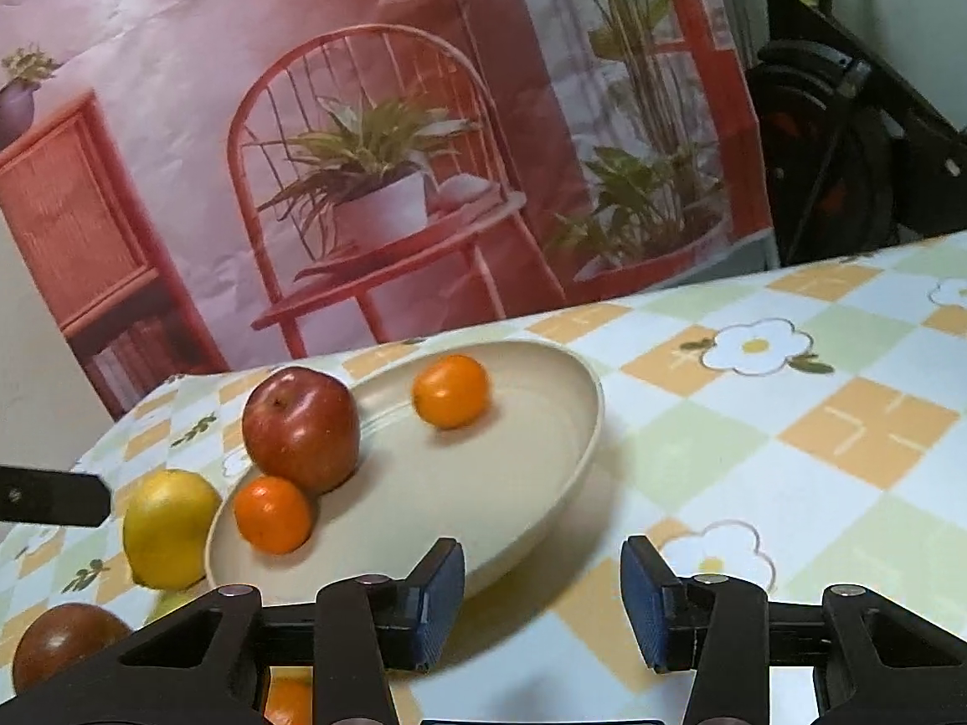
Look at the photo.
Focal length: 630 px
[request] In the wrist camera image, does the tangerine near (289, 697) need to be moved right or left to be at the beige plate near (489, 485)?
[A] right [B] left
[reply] A
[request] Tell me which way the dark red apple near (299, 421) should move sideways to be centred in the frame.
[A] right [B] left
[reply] A
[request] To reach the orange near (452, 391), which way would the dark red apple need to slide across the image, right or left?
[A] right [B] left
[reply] A
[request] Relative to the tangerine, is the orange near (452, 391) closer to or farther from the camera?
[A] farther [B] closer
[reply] A
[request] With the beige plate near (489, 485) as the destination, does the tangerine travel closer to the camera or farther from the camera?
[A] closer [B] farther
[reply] B
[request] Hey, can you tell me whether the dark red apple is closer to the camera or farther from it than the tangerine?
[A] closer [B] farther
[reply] B
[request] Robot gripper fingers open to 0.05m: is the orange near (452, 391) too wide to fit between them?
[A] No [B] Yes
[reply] A
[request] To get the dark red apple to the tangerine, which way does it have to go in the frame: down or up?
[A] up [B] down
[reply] B
